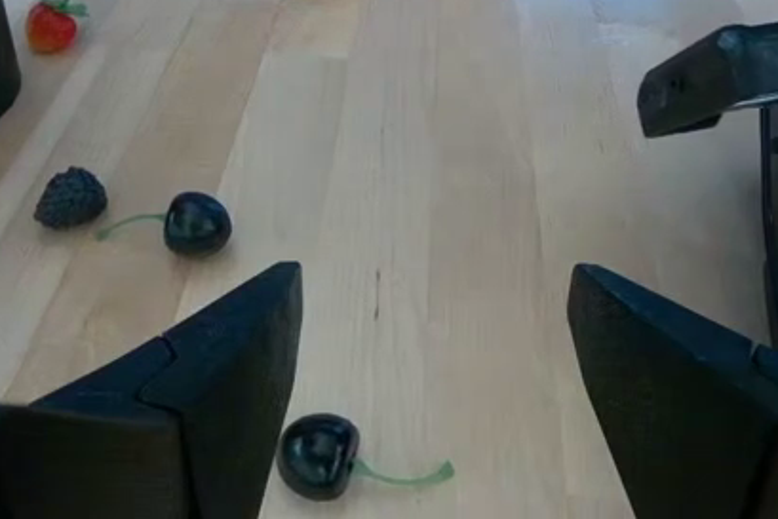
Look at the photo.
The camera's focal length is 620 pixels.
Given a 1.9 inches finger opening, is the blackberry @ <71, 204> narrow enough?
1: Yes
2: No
1
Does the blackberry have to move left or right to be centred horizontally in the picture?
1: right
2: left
1
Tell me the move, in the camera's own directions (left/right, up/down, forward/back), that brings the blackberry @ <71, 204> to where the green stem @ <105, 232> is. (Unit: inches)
Right: 0.4 inches / down: 0.5 inches / forward: 0.3 inches.
